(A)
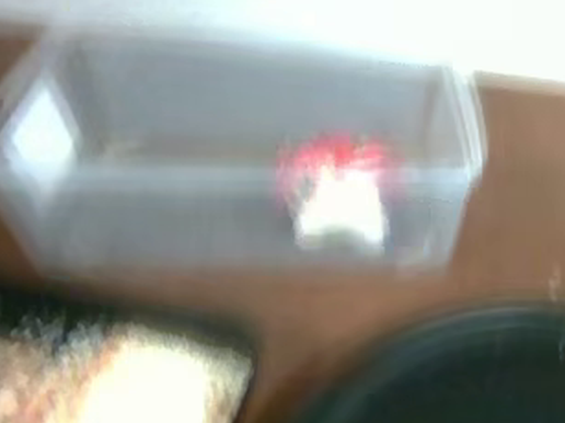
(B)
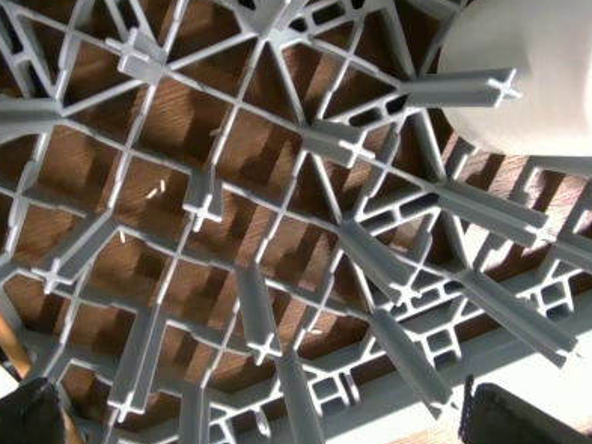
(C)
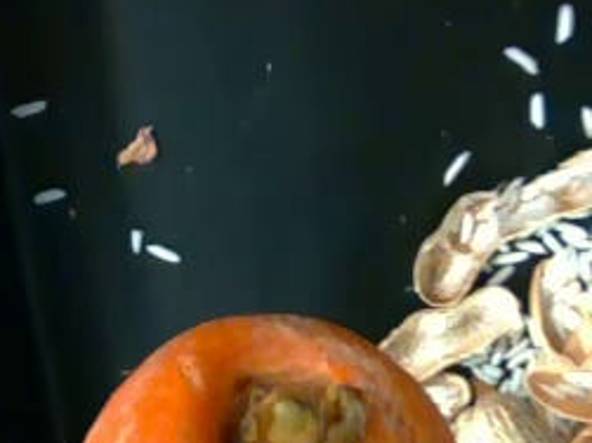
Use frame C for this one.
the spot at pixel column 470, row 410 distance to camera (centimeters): 15.1
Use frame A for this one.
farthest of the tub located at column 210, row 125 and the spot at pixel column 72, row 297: tub located at column 210, row 125
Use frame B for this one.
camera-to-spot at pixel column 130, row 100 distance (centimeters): 22.5
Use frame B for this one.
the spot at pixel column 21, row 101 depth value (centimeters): 17.5
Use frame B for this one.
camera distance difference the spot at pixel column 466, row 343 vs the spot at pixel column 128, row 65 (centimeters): 14.3
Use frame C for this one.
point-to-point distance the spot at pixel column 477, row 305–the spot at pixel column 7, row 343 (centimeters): 9.3
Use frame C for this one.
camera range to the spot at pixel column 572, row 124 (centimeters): 15.4
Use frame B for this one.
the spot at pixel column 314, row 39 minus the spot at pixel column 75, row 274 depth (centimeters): 6.1
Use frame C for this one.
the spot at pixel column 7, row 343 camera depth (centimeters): 14.5
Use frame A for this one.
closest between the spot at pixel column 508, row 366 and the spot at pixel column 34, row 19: spot at pixel column 508, row 366
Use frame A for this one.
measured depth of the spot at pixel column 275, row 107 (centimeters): 53.8
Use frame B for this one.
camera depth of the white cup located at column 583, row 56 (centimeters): 15.0
